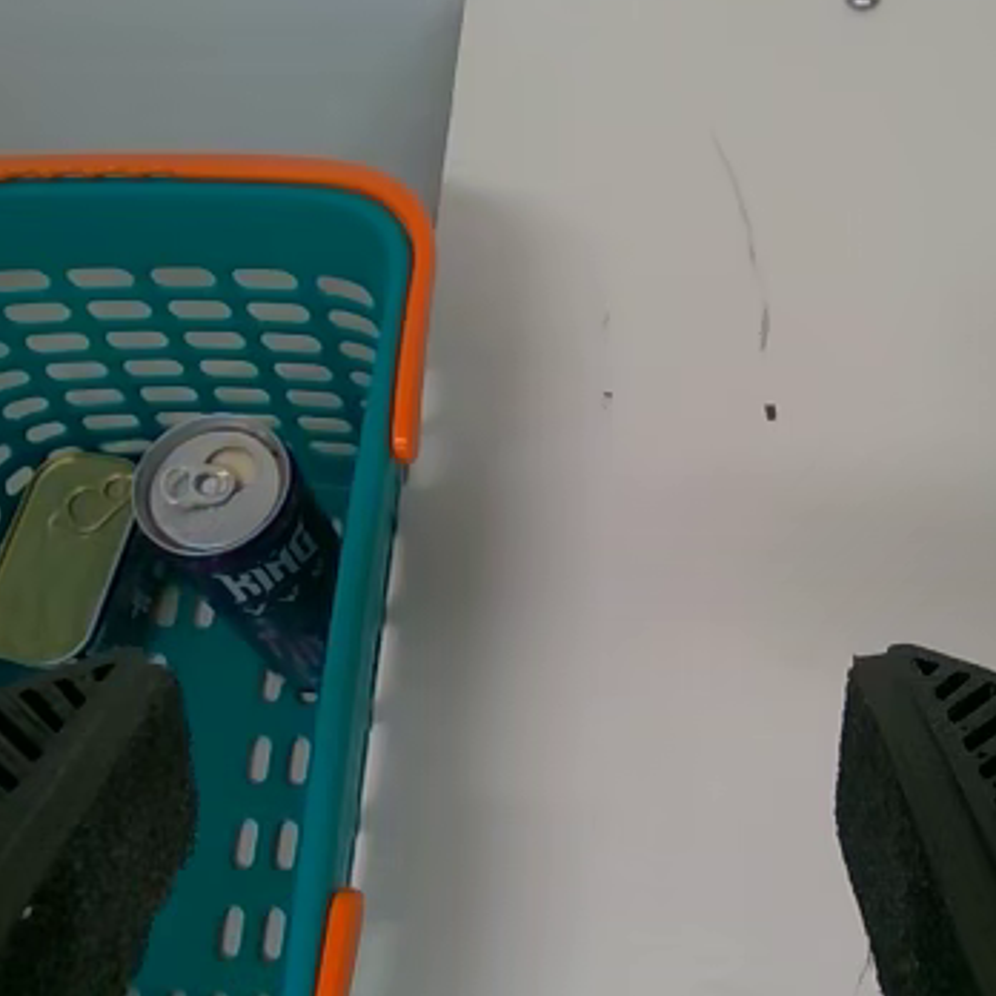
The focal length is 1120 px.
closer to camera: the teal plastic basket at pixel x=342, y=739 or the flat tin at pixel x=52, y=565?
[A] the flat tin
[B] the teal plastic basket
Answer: B
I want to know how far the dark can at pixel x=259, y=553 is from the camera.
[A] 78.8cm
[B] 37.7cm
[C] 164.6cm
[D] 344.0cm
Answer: B
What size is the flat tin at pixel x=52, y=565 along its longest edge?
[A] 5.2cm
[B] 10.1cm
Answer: B
